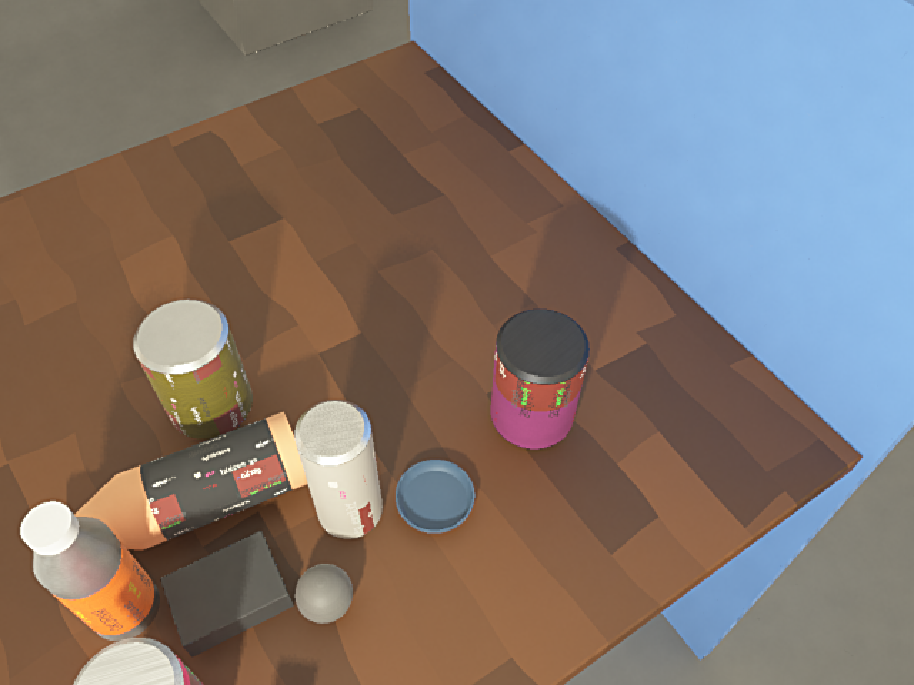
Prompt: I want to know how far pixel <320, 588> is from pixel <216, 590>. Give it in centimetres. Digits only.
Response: 8.1

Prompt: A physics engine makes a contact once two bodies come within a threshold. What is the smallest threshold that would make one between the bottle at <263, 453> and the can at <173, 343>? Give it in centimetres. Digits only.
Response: 2.2

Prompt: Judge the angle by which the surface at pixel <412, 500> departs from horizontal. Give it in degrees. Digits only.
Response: 0

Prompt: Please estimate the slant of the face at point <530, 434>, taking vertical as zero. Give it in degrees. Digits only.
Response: 0

